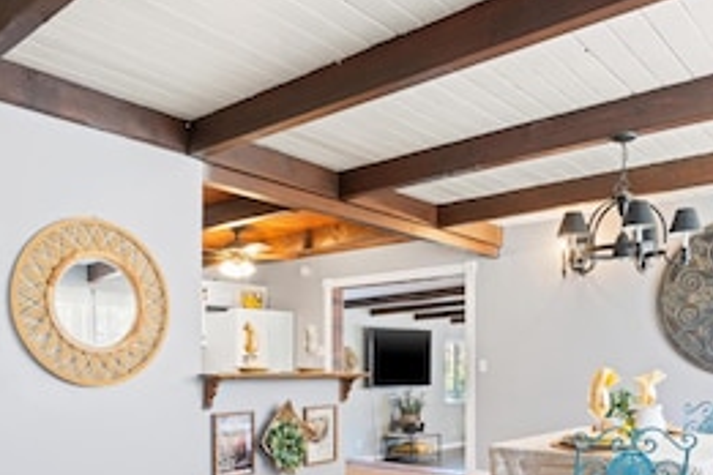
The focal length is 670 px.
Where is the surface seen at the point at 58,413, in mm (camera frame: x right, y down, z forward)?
(-1475, 879, 3112)

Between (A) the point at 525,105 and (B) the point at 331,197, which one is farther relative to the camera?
(B) the point at 331,197

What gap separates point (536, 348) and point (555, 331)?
23 centimetres

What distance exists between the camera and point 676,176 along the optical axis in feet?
16.0

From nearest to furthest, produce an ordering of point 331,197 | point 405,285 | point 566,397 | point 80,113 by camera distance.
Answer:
point 80,113 < point 331,197 < point 566,397 < point 405,285

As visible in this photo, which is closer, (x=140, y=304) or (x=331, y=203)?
(x=140, y=304)

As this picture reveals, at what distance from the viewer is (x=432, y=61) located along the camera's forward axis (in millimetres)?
2902

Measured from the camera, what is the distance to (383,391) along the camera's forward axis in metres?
8.87

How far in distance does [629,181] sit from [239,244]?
13.5ft

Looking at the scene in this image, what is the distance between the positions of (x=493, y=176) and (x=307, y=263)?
3301 millimetres

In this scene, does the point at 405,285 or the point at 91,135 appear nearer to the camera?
the point at 91,135

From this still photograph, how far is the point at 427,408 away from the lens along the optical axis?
956 centimetres

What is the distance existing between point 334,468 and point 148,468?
5.08 feet

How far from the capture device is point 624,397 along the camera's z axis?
10.6ft

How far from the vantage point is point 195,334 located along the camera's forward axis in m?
3.83

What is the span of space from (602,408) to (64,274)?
8.90 ft

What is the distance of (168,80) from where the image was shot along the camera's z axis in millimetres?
3442

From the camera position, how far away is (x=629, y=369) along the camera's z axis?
5589mm

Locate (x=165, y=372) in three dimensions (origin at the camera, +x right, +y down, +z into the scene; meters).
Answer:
(-1.09, 0.78, 3.64)

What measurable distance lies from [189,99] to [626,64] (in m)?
2.14

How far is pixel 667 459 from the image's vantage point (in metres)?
2.71

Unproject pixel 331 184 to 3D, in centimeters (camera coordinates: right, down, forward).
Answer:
(-19, -33, 495)

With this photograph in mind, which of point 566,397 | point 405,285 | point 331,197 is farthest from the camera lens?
point 405,285
